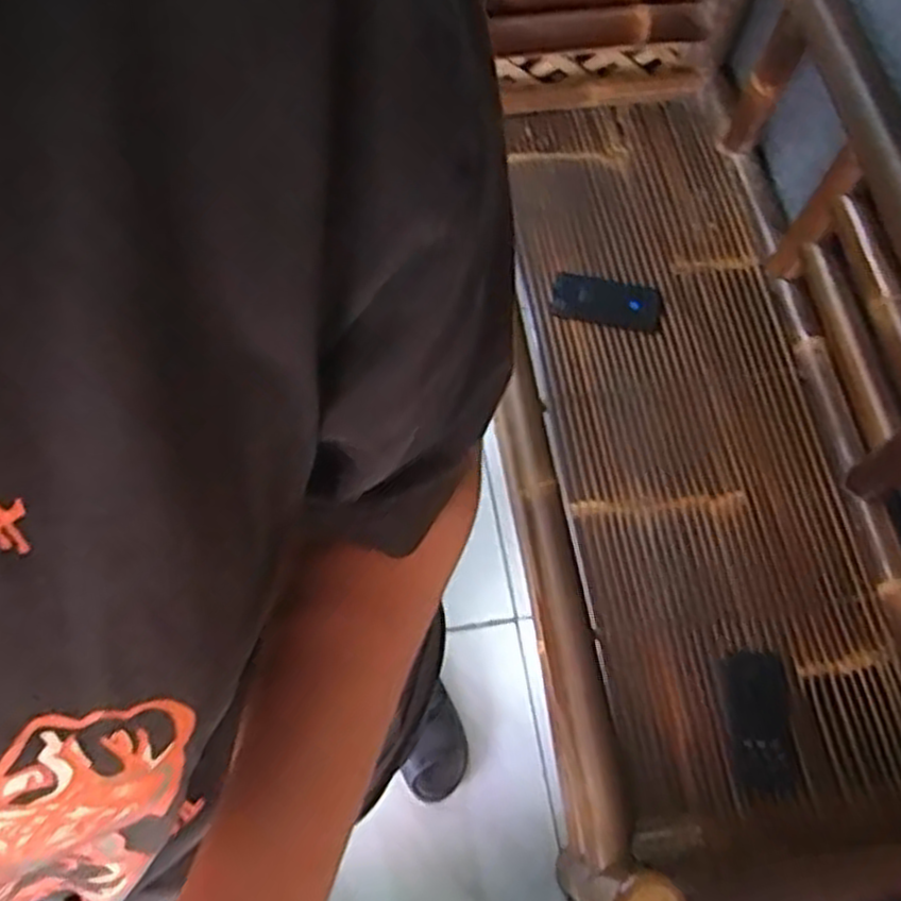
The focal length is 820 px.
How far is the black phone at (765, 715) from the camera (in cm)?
99.8
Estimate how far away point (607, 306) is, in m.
1.239
